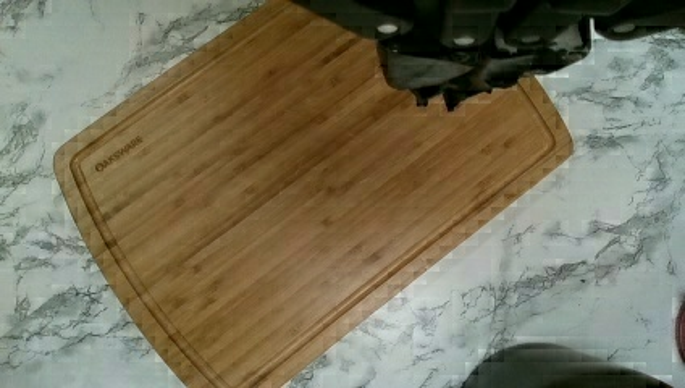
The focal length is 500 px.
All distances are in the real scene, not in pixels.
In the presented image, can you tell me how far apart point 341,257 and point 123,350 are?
0.687ft

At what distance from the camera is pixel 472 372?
0.450 metres

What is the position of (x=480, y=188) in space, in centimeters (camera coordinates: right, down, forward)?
(11.8, 0.0, 45.1)

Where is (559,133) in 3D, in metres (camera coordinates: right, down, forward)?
(0.192, -0.051, 0.458)

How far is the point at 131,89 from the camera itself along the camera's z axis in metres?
0.490

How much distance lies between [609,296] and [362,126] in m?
0.275

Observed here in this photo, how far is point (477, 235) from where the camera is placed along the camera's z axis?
46.2 cm

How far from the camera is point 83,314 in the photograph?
1.470ft

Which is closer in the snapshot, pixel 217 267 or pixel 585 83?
pixel 217 267

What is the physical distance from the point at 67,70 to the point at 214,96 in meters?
0.156

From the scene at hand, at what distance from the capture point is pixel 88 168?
464 mm

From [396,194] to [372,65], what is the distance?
126 millimetres

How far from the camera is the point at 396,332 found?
0.449 meters

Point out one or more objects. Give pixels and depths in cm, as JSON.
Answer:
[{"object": "cutting board", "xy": [307, 201], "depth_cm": 45.1}]

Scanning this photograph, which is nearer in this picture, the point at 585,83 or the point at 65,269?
the point at 65,269

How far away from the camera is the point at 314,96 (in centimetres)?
46.9

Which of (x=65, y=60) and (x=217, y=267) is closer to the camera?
(x=217, y=267)

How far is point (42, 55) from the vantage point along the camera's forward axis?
49.7 cm
